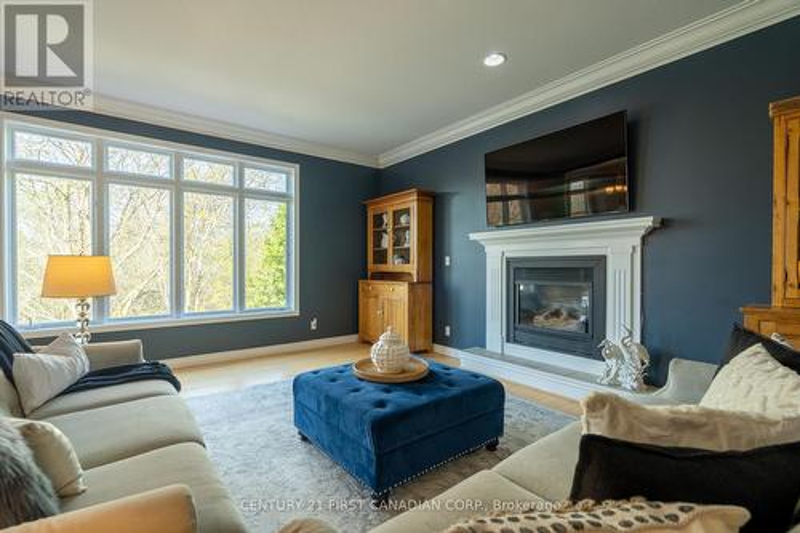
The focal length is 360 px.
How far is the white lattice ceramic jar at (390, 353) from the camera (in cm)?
225.2
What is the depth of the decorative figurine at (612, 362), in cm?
292.8
